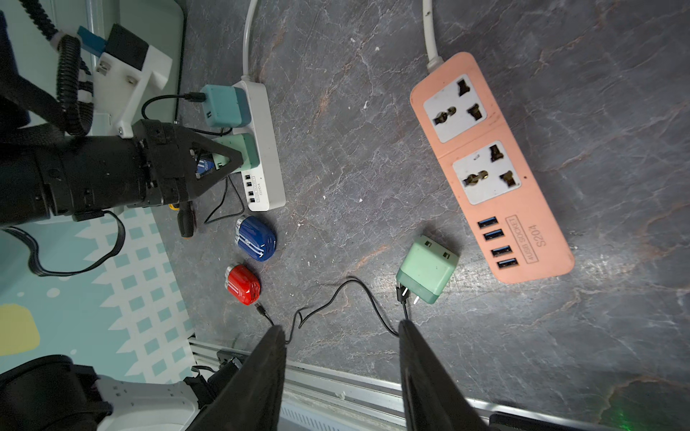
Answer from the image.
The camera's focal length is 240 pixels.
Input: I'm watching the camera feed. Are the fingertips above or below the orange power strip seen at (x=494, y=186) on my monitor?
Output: Below
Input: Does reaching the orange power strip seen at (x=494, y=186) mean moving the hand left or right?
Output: Right
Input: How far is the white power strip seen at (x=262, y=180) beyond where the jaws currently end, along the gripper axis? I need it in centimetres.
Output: 24.7 cm
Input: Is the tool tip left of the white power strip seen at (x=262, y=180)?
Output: No
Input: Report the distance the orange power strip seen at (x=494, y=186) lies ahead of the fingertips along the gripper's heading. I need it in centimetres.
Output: 10.1 cm
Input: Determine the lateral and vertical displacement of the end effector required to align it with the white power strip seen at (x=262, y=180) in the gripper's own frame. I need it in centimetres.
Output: Left 10.7 cm, then down 2.7 cm
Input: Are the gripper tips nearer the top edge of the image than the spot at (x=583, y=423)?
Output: Yes
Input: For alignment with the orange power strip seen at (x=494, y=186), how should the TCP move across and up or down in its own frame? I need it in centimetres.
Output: Right 11.1 cm, then up 2.4 cm
